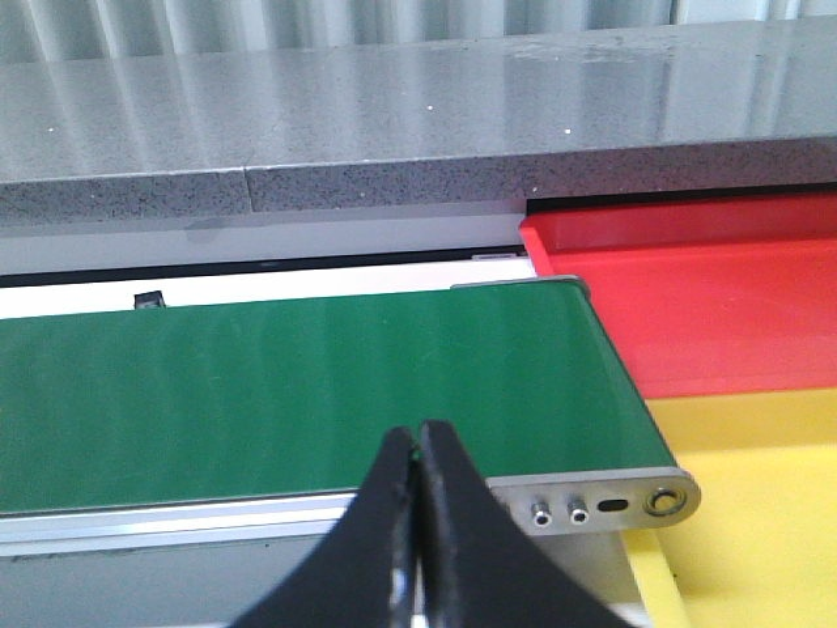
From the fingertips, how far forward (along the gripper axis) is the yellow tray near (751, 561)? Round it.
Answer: 13 cm
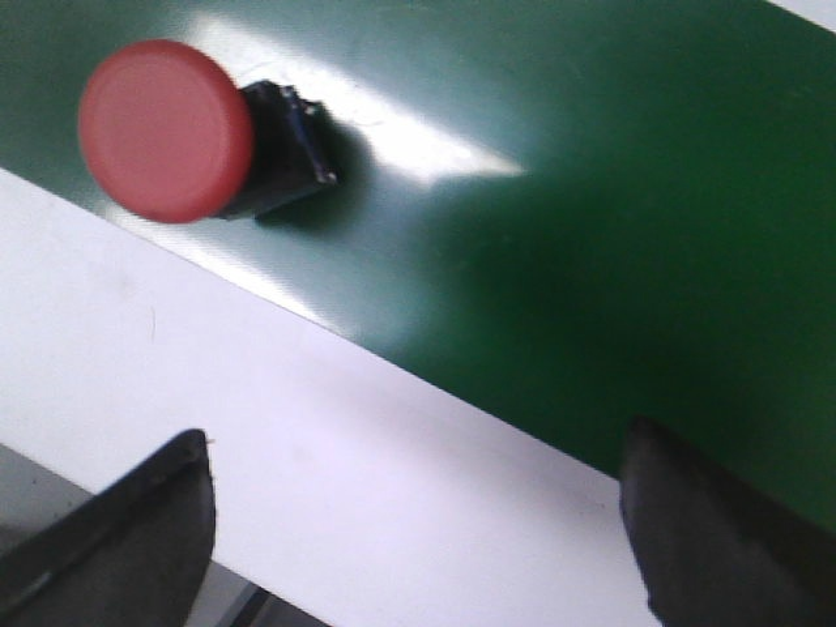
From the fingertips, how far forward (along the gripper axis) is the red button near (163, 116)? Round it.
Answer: 4 cm
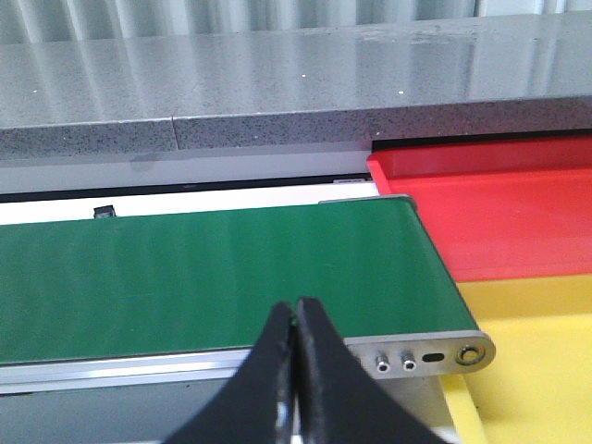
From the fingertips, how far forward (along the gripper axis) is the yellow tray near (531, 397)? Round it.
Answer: 13 cm
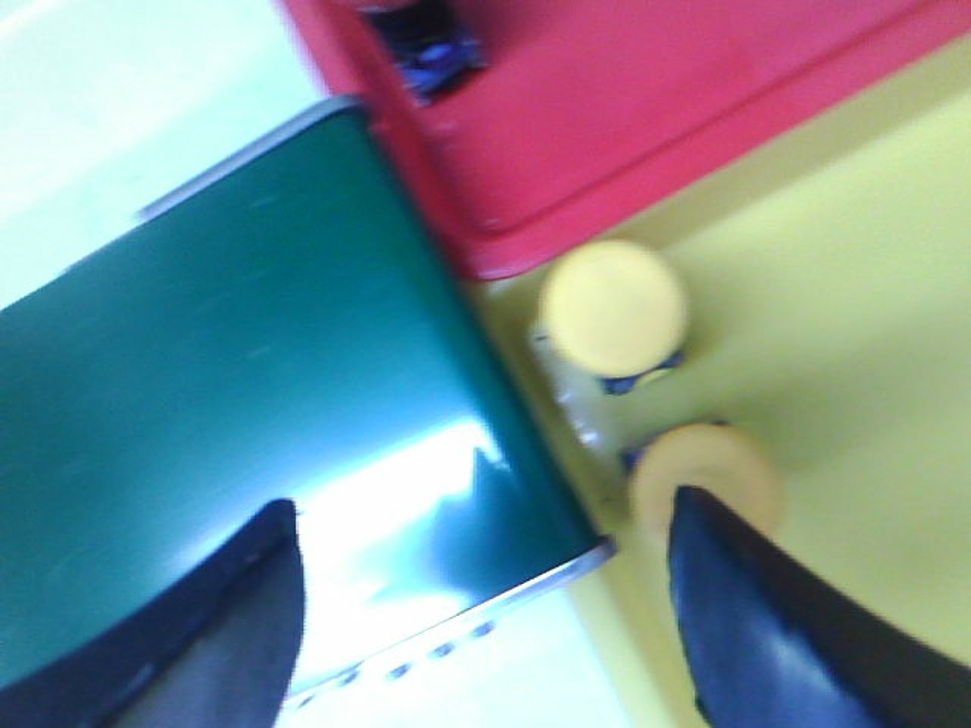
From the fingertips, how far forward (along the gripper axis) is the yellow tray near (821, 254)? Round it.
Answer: 16 cm
